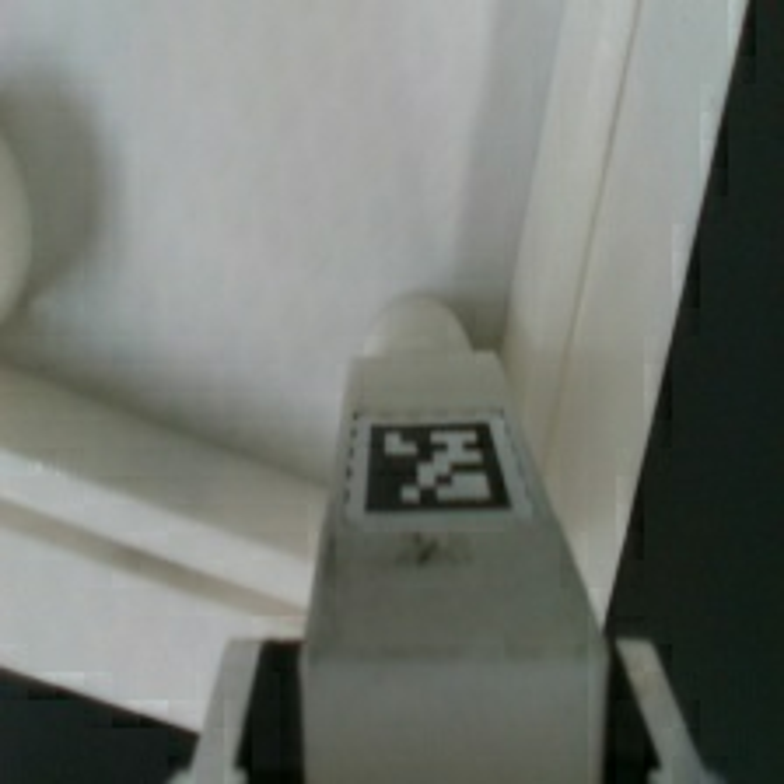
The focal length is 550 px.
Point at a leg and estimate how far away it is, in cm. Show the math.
Pixel: (439, 526)
Edges: (323, 542), (565, 542)
Span in the image = 565 − 323 = 242 px
True span ≈ 3.0 cm
Distance from the camera = focal length × true span / span in the image = 550 × 3.0 / 242 = 6.8 cm
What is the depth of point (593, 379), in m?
0.117
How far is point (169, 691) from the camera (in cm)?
12.5
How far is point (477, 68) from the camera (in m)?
0.129
